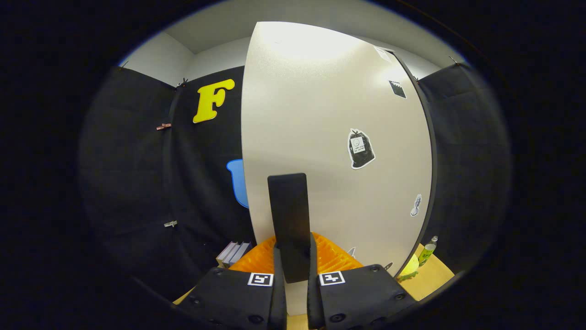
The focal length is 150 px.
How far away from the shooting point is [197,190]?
62.7 cm

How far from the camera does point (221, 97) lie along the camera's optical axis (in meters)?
0.65

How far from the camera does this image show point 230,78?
650mm

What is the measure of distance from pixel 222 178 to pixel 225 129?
0.922 feet

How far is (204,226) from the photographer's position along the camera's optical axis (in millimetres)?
629

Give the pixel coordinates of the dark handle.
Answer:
(289, 220)

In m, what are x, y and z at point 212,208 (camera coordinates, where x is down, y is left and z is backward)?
(0.216, 0.423, -0.644)

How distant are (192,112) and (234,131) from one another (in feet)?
1.04

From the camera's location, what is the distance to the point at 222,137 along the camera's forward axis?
2.166 feet

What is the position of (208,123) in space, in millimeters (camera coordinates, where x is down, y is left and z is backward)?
(-280, 464, -647)

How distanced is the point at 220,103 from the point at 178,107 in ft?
0.99

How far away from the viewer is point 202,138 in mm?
645

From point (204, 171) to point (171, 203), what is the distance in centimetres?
31.4

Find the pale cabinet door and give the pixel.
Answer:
(329,137)

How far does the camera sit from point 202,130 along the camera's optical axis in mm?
643

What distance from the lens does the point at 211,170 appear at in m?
0.66
